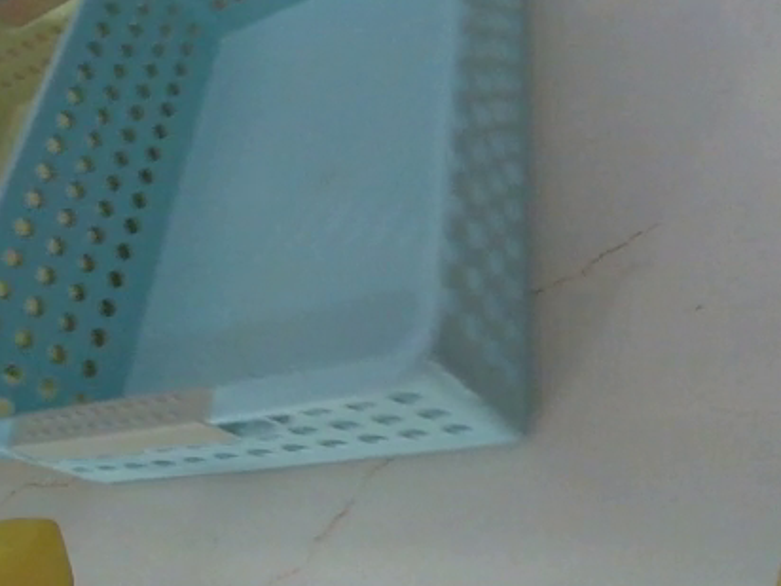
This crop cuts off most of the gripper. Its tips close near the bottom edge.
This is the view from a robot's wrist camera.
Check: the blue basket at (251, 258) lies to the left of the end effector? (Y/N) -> Y
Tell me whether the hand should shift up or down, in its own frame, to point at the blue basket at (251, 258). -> Down.
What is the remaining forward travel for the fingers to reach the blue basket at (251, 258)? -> About 23.4 centimetres.
